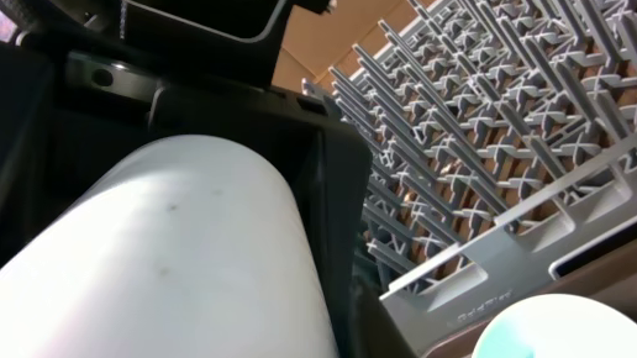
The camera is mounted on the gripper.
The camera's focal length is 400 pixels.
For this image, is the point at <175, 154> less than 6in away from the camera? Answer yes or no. Yes.
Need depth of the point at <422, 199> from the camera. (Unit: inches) Depth: 17.0in.
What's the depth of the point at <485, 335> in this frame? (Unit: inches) Approximately 11.3in.
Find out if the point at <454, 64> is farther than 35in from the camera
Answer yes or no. No.
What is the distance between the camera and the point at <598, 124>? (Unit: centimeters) Roughly 34.0cm.
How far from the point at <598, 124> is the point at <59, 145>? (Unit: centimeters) 39.1cm or so.
